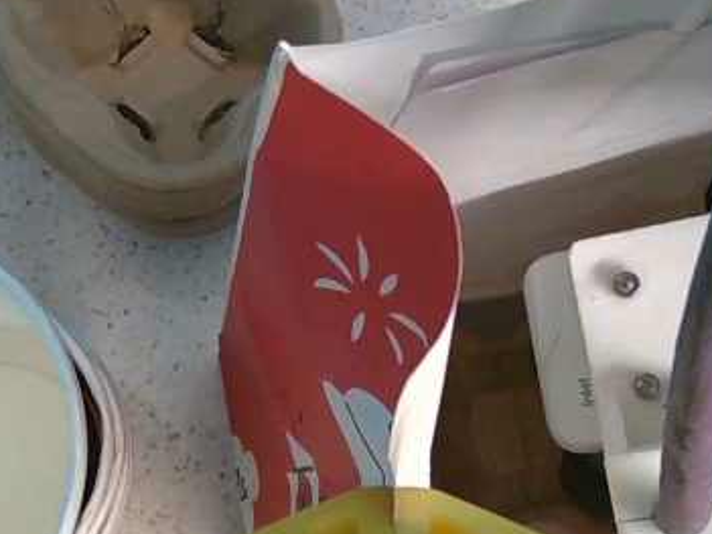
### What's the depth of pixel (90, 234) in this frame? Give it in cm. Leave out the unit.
33.9

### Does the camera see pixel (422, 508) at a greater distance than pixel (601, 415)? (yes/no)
No.

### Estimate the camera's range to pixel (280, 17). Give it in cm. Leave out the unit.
28.4

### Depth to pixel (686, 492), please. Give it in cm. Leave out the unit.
12.2

